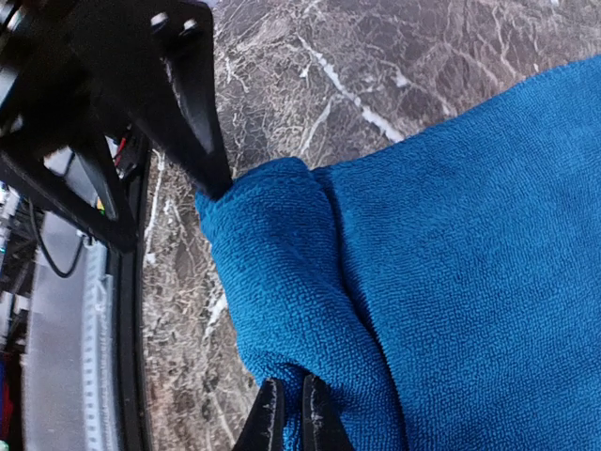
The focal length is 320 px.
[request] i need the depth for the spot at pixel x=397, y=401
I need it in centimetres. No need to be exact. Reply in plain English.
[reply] The depth of the spot at pixel x=397, y=401 is 8 centimetres.
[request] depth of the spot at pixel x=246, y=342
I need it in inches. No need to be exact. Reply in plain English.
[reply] The spot at pixel x=246, y=342 sits 4 inches from the camera.
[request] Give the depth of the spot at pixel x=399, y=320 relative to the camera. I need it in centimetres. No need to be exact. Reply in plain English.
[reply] The distance between the lens and the spot at pixel x=399, y=320 is 9 centimetres.
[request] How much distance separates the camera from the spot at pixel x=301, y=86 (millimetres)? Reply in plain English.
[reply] Seen from the camera, the spot at pixel x=301, y=86 lies at a depth of 188 millimetres.
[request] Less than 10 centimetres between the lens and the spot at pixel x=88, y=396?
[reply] no
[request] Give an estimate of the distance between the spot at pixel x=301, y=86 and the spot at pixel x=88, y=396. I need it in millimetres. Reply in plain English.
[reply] Straight-line distance, the spot at pixel x=301, y=86 to the spot at pixel x=88, y=396: 315 millimetres.
